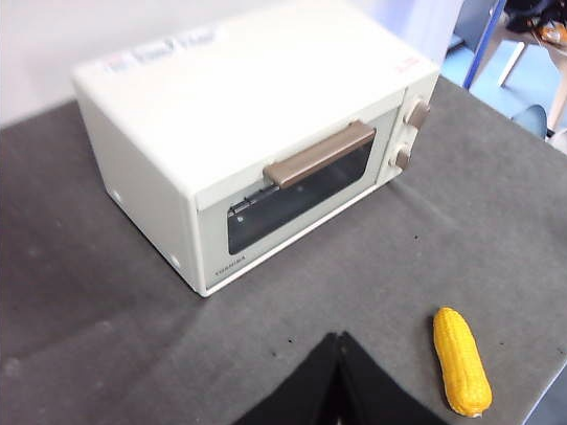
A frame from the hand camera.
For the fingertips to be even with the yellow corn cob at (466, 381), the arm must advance 32.9 centimetres.
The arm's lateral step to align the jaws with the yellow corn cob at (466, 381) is 13.8 centimetres to the right.
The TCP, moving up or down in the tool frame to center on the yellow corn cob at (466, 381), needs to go 24.1 centimetres down.
